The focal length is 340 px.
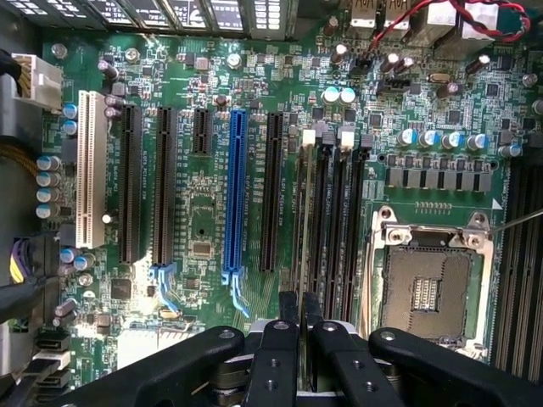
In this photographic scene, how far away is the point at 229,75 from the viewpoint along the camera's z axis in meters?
0.190

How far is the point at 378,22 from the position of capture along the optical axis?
18.1 centimetres

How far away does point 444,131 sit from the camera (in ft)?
0.631

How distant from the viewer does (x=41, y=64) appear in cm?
17.1

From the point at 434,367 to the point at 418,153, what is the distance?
13.6 centimetres

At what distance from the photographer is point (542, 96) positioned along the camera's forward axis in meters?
0.192

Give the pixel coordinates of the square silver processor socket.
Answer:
(424, 292)

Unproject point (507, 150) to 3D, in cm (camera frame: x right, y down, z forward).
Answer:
(13.4, -3.2, 18.7)

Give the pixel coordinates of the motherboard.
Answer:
(196, 230)

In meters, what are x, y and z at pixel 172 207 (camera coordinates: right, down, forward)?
(-0.056, 0.000, 0.191)

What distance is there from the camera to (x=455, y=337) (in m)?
0.200

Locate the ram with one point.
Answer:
(305, 212)

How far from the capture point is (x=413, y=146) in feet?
0.633

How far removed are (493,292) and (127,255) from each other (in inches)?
8.53

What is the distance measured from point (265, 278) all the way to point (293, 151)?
0.251 ft

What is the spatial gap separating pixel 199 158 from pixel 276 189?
48mm

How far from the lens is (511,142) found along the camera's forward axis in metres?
0.192
